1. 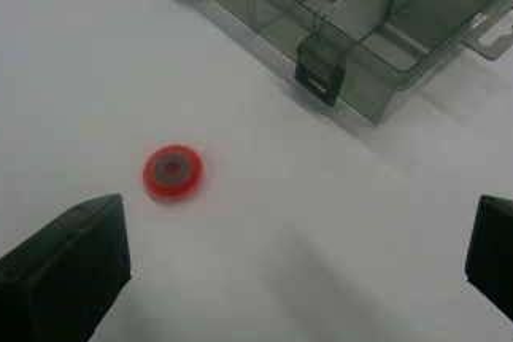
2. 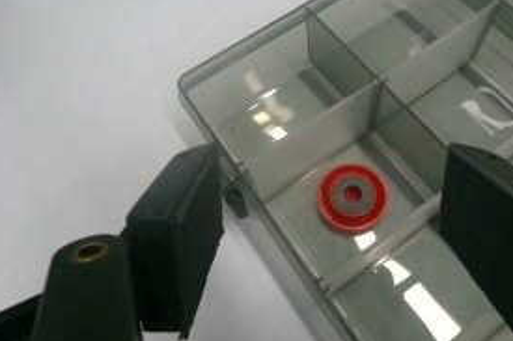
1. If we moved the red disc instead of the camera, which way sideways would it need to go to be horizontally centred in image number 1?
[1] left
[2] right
2
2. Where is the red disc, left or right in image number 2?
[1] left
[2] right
2
